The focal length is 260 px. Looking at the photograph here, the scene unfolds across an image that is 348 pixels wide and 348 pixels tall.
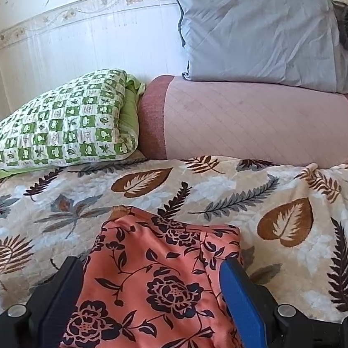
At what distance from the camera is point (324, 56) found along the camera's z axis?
0.691 metres

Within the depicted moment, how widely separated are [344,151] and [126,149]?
67.7 centimetres

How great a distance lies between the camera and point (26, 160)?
25.41 inches

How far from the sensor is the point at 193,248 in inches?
14.62

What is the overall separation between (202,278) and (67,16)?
1122mm

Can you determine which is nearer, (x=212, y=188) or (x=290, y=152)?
(x=212, y=188)

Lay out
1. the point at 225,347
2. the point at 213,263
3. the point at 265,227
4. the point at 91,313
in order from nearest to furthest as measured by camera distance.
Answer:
the point at 225,347, the point at 91,313, the point at 213,263, the point at 265,227

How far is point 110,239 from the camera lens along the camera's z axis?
382mm

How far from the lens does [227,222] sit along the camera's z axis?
1.637ft

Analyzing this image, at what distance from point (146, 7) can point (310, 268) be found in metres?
0.996

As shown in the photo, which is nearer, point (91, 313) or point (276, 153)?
point (91, 313)

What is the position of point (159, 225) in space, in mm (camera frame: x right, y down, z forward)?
(-26, 90, 440)

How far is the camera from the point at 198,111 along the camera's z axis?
0.744 meters

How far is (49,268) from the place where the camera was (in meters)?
0.392

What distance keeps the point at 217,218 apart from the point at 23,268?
15.44 inches

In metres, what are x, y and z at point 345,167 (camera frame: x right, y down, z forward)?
(0.544, -0.029, 0.673)

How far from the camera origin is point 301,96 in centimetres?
72.0
